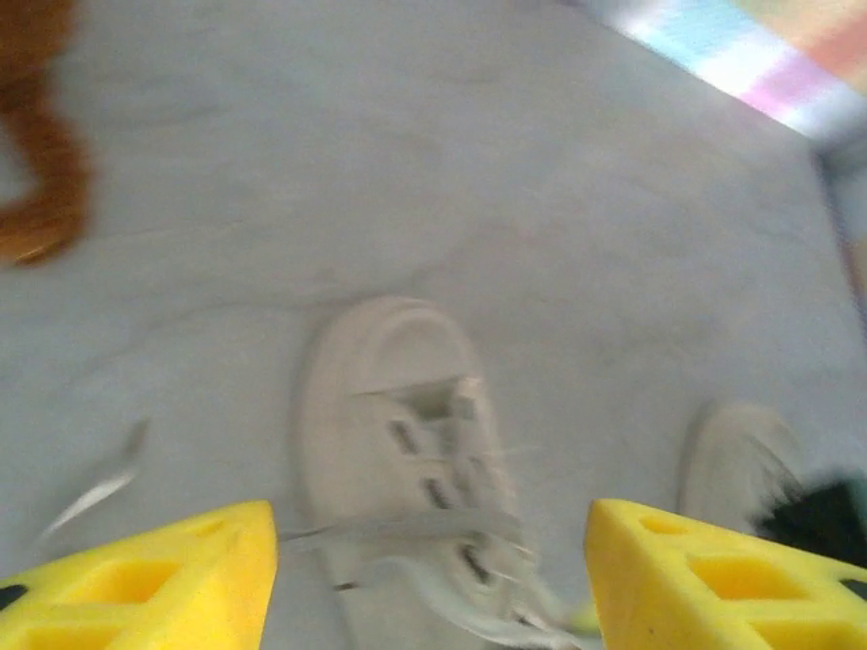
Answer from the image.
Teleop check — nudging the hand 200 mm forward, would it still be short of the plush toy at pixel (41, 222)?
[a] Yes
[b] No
b
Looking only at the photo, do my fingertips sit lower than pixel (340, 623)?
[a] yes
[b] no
b
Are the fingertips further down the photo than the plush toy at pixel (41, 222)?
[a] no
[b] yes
b
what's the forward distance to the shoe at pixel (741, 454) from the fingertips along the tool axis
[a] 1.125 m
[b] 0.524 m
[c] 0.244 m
c
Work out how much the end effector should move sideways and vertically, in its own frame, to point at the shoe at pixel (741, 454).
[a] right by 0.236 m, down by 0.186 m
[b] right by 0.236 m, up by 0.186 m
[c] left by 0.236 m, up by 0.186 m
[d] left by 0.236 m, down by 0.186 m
a
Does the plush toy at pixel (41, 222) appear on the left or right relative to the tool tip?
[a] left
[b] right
a
